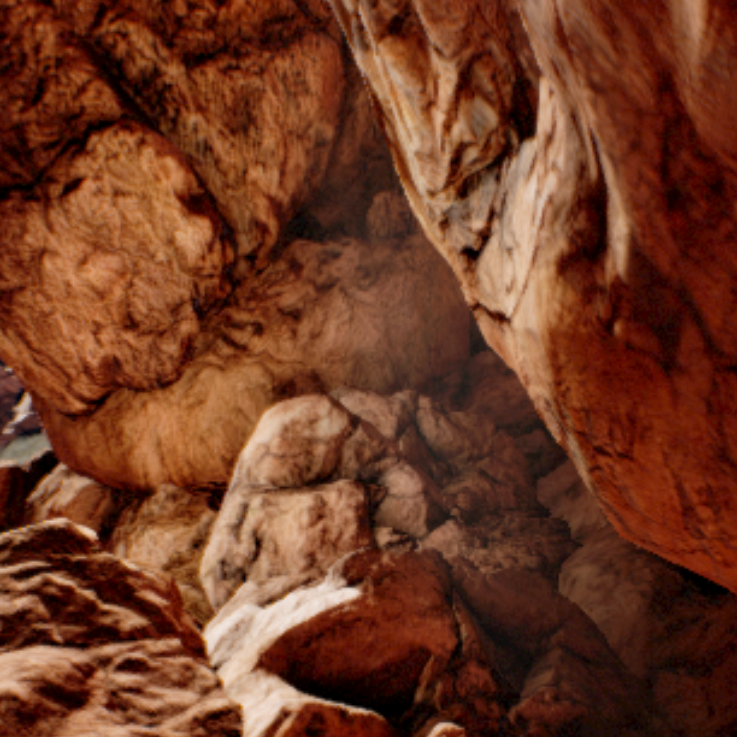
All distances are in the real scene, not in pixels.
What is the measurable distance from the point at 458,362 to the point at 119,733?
31.8 metres

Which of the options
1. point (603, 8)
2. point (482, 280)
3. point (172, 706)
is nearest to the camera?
point (603, 8)

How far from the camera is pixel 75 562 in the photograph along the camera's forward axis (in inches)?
855

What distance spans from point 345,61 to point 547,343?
2823 centimetres

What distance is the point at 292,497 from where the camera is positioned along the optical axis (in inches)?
1232

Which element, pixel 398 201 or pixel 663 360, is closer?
pixel 663 360

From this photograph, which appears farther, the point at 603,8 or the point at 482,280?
the point at 482,280

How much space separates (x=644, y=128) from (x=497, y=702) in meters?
14.9

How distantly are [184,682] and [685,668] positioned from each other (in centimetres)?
1499

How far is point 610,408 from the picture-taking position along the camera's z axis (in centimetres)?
1014

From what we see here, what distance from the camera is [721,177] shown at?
6.75m

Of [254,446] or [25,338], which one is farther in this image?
[25,338]

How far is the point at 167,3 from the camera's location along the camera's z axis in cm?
3312

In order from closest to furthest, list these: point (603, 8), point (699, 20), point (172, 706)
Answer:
point (699, 20), point (603, 8), point (172, 706)

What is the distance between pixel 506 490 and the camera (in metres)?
36.1

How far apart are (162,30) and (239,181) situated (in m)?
5.76

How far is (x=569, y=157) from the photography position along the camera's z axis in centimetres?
996

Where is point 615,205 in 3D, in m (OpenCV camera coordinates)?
(2.77, -1.72, 8.85)

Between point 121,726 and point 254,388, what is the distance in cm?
2348

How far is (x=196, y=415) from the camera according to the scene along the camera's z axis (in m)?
38.9

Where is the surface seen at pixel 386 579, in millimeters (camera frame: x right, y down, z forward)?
(493, 5594, 19586)

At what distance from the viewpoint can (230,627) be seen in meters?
21.7

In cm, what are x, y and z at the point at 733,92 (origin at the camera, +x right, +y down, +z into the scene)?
(259, -188, 569)
